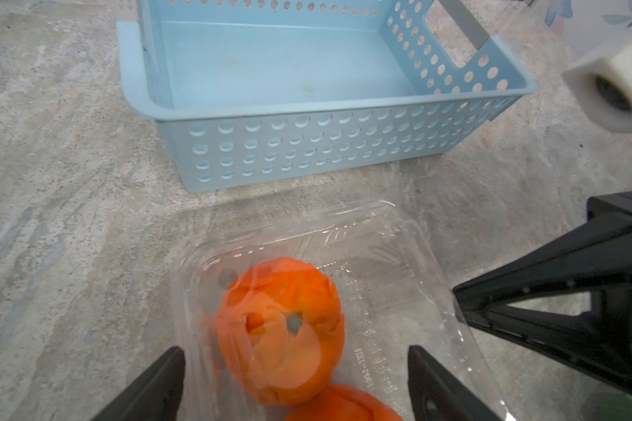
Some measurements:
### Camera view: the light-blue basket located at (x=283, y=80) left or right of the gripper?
Left

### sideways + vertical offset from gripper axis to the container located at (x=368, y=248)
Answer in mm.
58 mm right; 31 mm down

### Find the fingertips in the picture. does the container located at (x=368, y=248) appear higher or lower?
Higher

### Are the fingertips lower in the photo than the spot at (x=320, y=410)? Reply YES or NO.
NO

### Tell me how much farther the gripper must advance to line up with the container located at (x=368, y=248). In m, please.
Around 0.111 m

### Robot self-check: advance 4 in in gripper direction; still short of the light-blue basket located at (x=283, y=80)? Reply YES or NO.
YES

